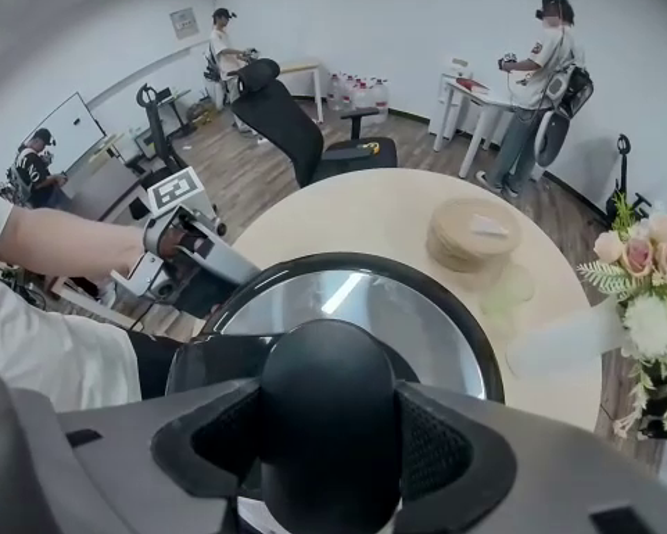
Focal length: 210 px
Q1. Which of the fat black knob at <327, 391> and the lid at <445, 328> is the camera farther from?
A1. The lid.

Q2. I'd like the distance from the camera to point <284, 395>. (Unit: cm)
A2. Around 8.9 centimetres.

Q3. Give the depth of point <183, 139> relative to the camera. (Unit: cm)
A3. Around 287.0 centimetres.

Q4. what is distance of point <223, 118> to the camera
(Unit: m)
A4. Around 3.105 metres.

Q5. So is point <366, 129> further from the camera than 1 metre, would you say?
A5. Yes.

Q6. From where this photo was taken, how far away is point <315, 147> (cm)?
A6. Around 119.8 centimetres.

